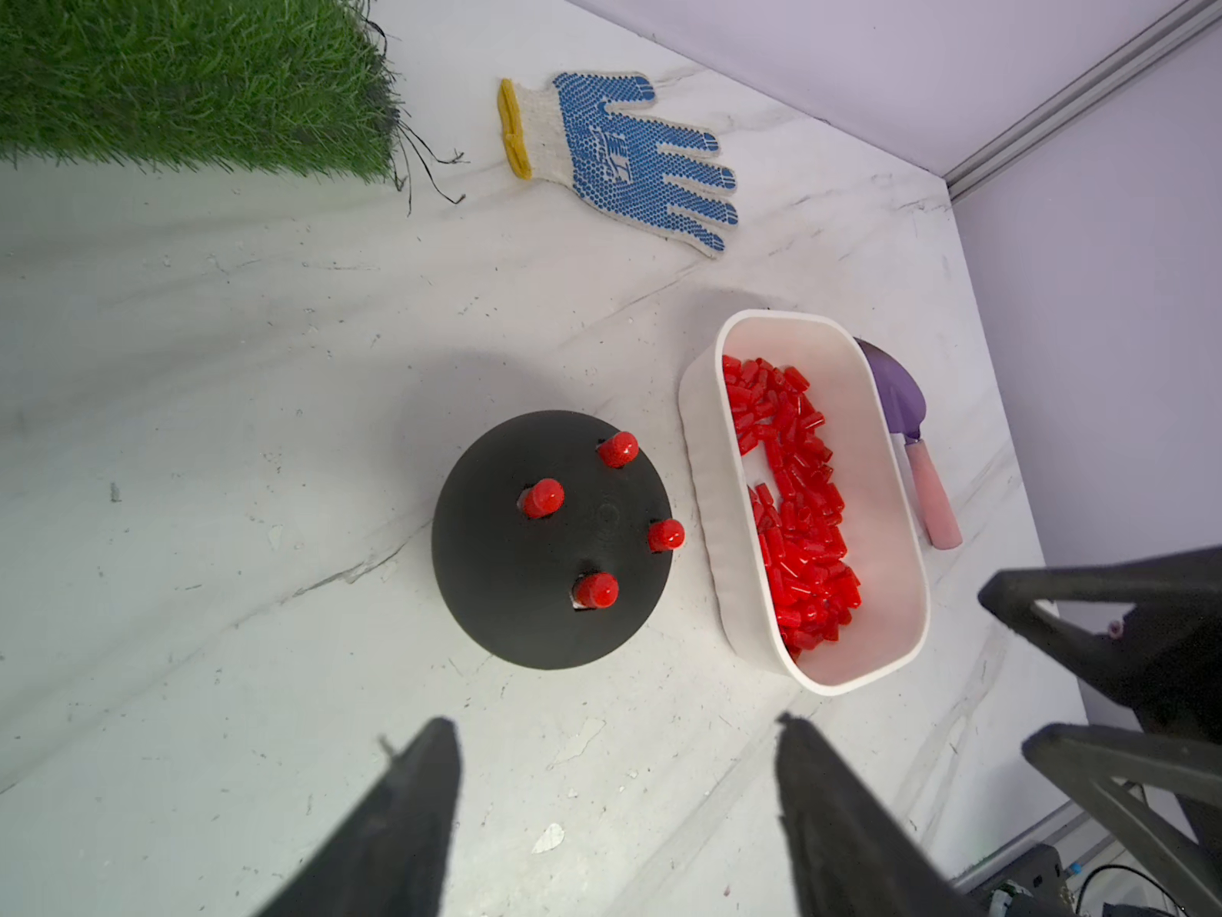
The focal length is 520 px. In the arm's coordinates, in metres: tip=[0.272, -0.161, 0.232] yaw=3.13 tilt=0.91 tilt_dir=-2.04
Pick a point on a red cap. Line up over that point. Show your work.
Red cap: at (620, 450)
Where the gripper would land: (426, 679)
Error right in the picture ≈ 0.046 m
Error up in the picture ≈ 0.088 m
Picture right, in the arm's axes = (cos(yaw), sin(yaw)) = (cos(3.13), sin(3.13)) = (-1.000, 0.012)
Picture up, in the arm's axes = (-sin(yaw), cos(yaw)) = (-0.012, -1.000)
Move = error right × picture right + error up × picture up = 0.046 × (-1.000, 0.012) + 0.088 × (-0.012, -1.000) = (-0.047, -0.087) m
New position = tip + move = (0.272, -0.161) + (-0.047, -0.087) = (0.225, -0.248) m
Length of the move = √((-0.047)² + (-0.087)²) = 0.099 m
Lined up to begin with (within 0.02 m)? 0.099 ≥ 0.02, so no
